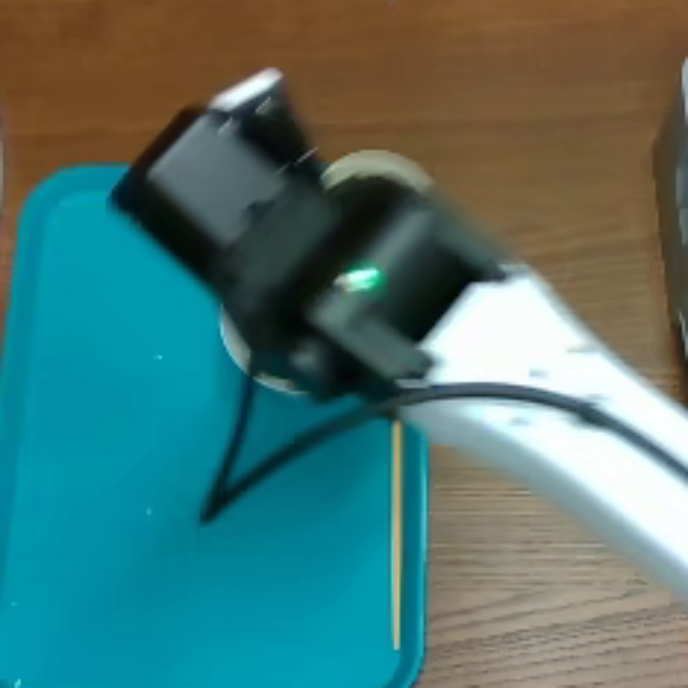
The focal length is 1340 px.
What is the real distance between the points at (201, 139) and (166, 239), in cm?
5.0
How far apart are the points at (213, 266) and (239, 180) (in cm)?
4.1
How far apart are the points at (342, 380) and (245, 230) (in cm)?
7.9
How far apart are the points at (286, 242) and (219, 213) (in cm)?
3.0
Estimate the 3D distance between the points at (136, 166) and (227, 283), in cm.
6.0
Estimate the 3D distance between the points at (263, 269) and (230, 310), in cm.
13.4
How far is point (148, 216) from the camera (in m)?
0.558
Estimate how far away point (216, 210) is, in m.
0.537
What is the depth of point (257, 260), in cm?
54.2
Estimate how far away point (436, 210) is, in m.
0.517
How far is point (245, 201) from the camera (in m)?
0.541
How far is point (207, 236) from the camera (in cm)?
55.5
